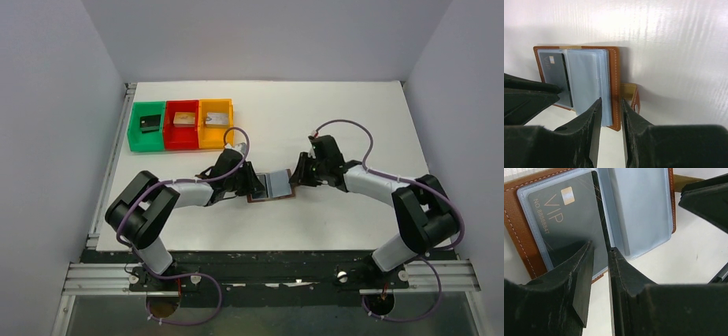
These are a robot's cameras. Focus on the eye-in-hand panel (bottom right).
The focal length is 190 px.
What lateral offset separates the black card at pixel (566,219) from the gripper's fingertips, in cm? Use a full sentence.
The horizontal offset in the image from the tool tip to the black card at pixel (566,219) is 2 centimeters left.
